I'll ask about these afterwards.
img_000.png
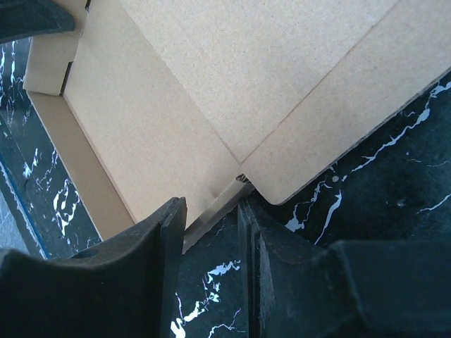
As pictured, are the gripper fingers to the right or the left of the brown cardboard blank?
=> right
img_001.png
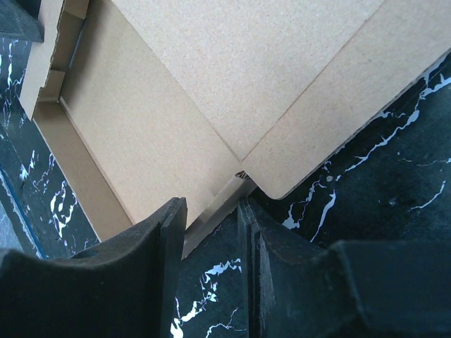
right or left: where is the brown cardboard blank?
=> left
